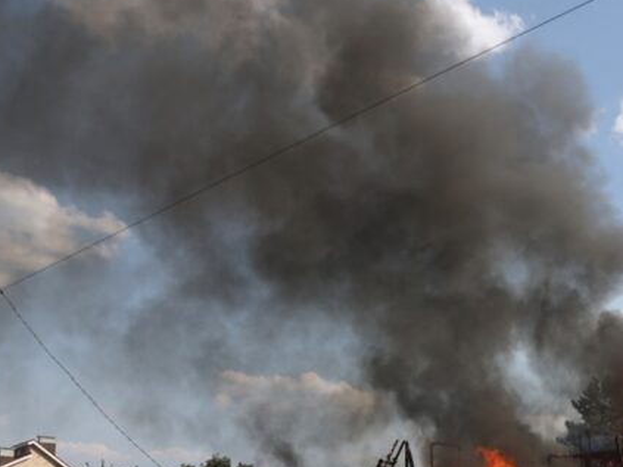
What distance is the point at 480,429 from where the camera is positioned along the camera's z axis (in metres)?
29.9

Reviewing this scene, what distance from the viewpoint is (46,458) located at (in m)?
50.0

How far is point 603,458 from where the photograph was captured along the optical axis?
1043 inches

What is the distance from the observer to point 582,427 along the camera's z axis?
98.6 ft

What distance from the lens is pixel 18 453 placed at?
51173mm

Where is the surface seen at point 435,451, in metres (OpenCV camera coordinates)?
(4.42, 7.81, 28.85)

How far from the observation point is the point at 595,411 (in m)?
42.0

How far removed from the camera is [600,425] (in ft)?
121

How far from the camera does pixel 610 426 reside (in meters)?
32.2

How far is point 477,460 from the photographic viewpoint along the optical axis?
2784 cm
